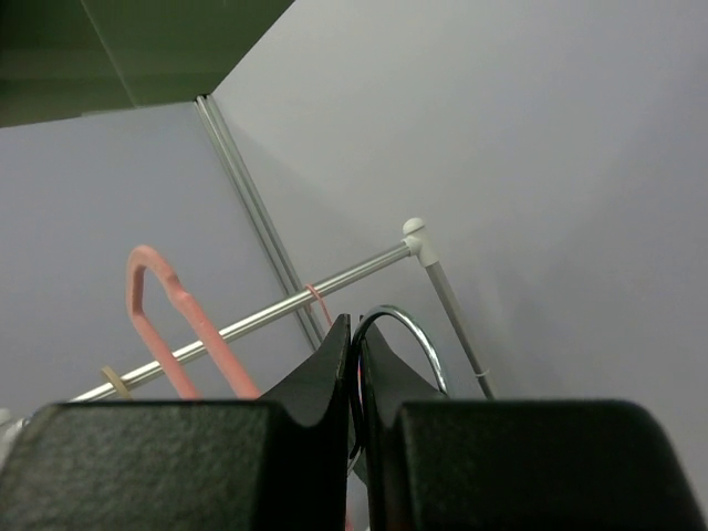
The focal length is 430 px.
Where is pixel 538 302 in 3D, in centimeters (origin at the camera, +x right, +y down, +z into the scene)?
(25.6, 4.6, 61.6)

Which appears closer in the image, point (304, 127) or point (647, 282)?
point (647, 282)

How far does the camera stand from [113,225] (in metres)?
0.753

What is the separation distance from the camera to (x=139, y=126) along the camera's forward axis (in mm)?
815

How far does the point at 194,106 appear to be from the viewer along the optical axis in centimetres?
89.5

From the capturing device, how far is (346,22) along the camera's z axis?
0.654 metres

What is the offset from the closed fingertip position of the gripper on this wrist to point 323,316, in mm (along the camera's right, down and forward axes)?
(-72, 79, 767)

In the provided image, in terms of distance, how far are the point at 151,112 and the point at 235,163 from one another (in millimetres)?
181

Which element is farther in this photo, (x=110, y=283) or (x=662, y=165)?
(x=110, y=283)

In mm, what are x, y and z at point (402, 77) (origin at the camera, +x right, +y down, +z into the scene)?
(64, -280, 628)

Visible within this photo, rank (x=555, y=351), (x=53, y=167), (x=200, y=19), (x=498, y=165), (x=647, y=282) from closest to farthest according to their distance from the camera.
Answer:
1. (x=647, y=282)
2. (x=498, y=165)
3. (x=555, y=351)
4. (x=53, y=167)
5. (x=200, y=19)

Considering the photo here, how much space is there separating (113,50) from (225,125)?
69.57 inches

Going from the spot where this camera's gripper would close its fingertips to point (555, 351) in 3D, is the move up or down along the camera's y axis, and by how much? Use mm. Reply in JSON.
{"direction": "down", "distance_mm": 98}

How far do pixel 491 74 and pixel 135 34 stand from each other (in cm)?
234.4

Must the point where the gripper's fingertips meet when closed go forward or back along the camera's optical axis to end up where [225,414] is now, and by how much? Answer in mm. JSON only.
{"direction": "back", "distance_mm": 116}

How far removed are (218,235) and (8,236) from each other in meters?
0.335

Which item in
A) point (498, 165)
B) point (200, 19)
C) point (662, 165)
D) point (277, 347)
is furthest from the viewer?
point (200, 19)

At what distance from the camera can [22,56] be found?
2.032 m

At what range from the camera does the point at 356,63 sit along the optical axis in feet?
2.189

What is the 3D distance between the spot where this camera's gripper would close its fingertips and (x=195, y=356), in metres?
0.394

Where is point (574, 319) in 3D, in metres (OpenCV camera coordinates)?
(0.296, 0.067, 0.590)

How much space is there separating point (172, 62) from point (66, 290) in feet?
6.843

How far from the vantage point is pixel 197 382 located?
0.755 m

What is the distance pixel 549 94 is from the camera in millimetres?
515

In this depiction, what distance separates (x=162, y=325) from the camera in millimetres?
757

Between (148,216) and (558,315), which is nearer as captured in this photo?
(558,315)

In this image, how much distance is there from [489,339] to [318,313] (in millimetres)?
377
